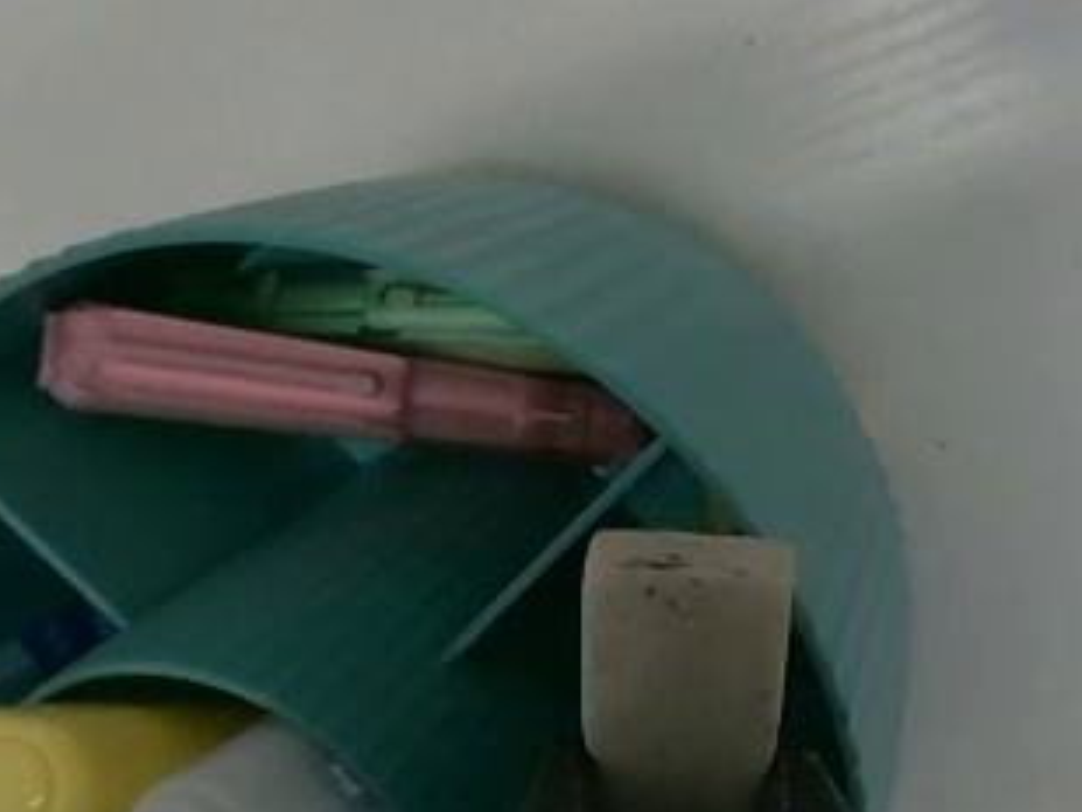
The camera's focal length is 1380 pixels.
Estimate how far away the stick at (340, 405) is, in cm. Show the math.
Actual span ≈ 1.2 cm
Endpoints: (337, 436), (347, 349)
Span in the image = sqrt((347 - 337)^2 + (436 - 349)^2) = 88 px
Distance from the camera = focal length * actual span / span in the image = 1380 * 1.2 / 88 = 18.8 cm
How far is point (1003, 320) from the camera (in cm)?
23.0
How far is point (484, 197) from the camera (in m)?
0.20
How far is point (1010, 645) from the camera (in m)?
0.25
